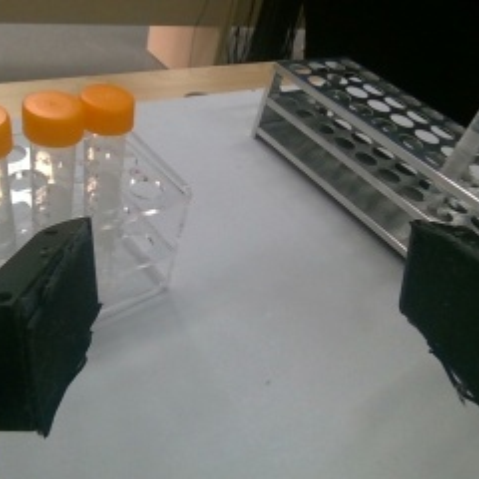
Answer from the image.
If the hand sits mid-frame, which side of it, left or right, has less room to spare because of the smooth matt orange cap at pixel (54, 112)?
Options: right | left

left

To get the smooth matt orange cap at pixel (54, 112) out of the picture by the shortest sideways route, do I slide it left or right?
Options: right | left

left

